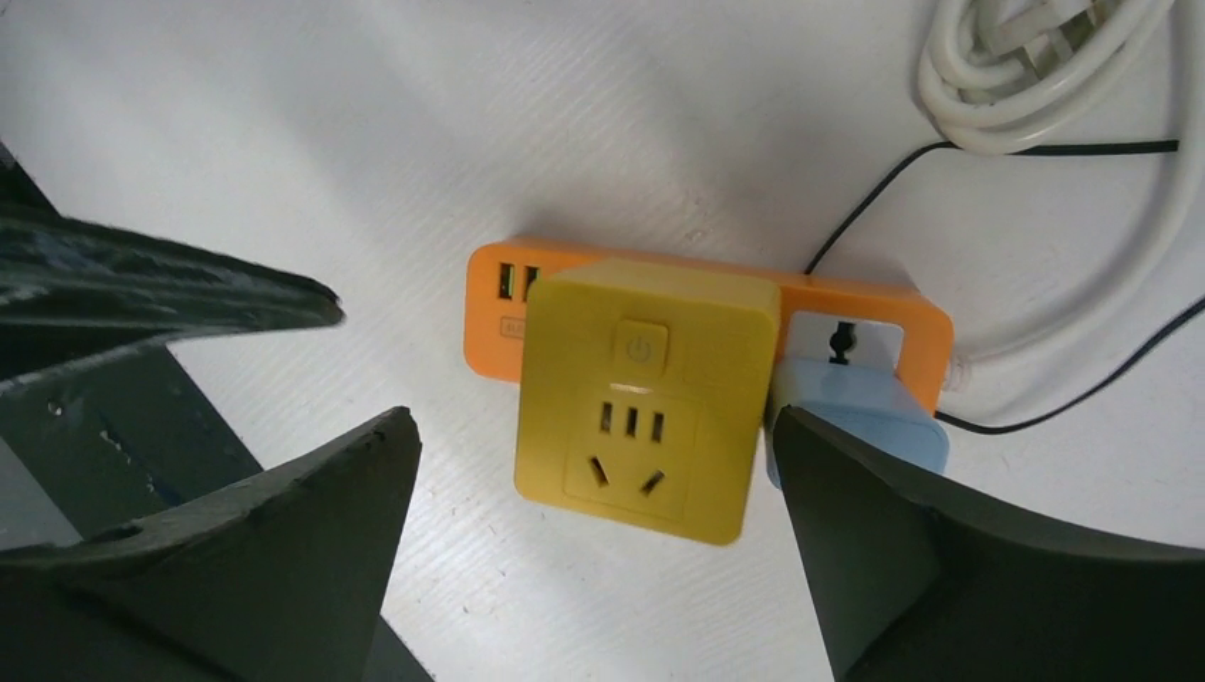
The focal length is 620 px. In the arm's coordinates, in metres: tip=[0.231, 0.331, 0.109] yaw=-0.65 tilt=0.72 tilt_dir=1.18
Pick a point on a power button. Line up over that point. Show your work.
Power button: pixel (641, 340)
Where the gripper would land: (598, 419)
Gap right in the picture ≈ 0.011 m
Gap up in the picture ≈ 0.021 m
Picture right, in the arm's axes = (cos(yaw), sin(yaw)) = (cos(-0.65), sin(-0.65)) = (0.796, -0.605)
Picture up, in the arm's axes = (-sin(yaw), cos(yaw)) = (0.605, 0.796)
Move = gap right × picture right + gap up × picture up = 0.011 × (0.796, -0.605) + 0.021 × (0.605, 0.796) = (0.021, 0.010) m
New position = tip + move = (0.231, 0.331) + (0.021, 0.010) = (0.252, 0.341) m
Distance to move = √(0.021² + 0.010²) = 0.023 m
Lined up before the move (within 0.02 m)? 0.023 ≥ 0.02, so no
